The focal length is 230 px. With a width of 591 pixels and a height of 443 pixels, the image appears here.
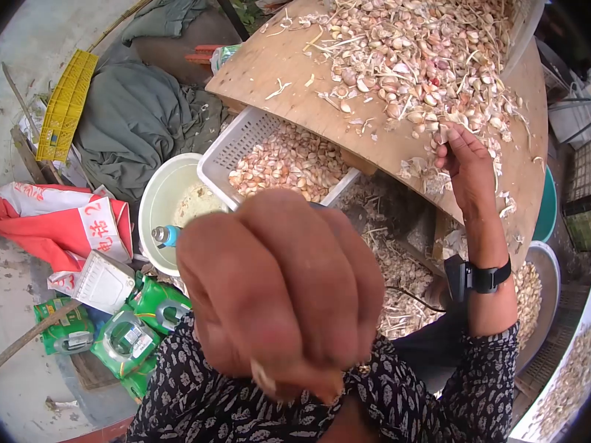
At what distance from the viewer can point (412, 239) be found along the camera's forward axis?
0.57m

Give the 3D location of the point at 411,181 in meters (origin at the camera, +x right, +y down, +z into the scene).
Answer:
(0.210, -0.072, 0.366)

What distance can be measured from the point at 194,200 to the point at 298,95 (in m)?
0.77

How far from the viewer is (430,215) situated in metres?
0.55

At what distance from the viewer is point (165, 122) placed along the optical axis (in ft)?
2.88

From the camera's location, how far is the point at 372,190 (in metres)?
0.80

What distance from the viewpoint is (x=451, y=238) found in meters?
0.47

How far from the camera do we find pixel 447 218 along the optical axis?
0.48m

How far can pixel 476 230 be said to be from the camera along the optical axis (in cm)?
23.0

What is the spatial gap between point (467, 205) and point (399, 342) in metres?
0.30

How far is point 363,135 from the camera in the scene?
39.7 cm

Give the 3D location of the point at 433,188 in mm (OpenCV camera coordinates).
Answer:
(249, -60, 350)

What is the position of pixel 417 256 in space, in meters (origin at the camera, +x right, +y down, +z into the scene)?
(0.431, 0.119, 0.712)

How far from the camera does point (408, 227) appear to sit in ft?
2.40
